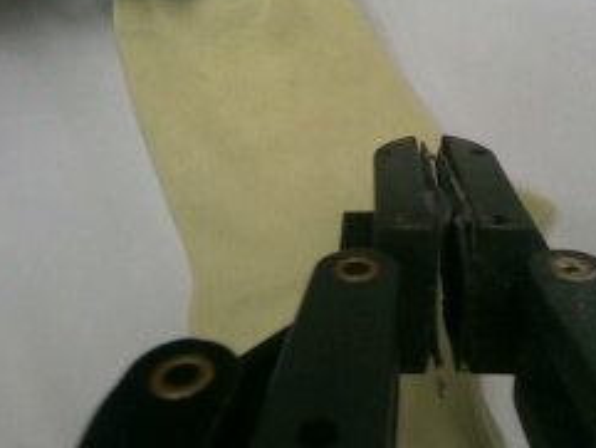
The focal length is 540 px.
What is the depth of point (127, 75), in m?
0.182
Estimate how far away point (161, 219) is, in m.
0.160
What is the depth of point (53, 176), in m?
0.172
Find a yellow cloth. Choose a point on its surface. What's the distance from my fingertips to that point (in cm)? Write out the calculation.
Where the fingertips would meet: at (424, 182), depth ≈ 11.2 cm
Yellow cloth: at (273, 95), depth ≈ 16.2 cm
Forward = object depth − fingertip depth = 16.2 − 11.2 = 5.0 cm
Right of the fingertips ≈ -4.2 cm
Down from the fingertips ≈ -2.3 cm
Straight-line distance = √(forward² + right² + down²) = √(5.0² + (-4.2)² + (-2.3)²) = 6.9 cm
